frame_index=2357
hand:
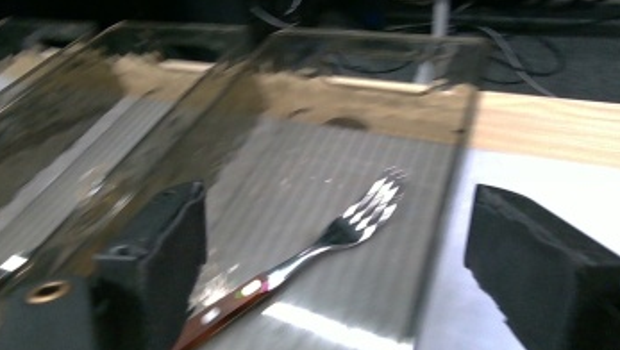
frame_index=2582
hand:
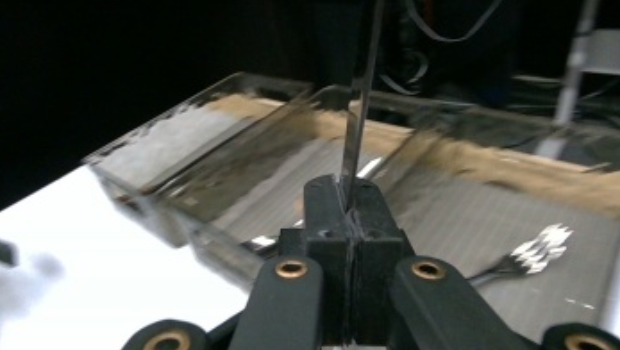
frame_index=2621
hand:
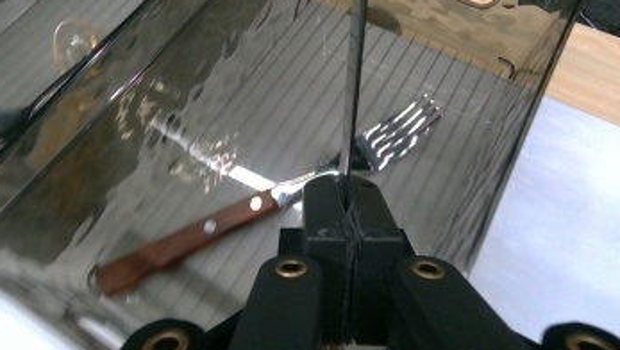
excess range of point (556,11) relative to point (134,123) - 3.2 centimetres
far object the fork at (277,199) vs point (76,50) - point (76,50)
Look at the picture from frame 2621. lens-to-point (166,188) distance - 22.2 centimetres
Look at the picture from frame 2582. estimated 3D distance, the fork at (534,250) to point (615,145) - 11.0 centimetres
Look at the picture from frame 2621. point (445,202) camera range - 22.3 centimetres
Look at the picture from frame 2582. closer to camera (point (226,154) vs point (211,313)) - point (211,313)
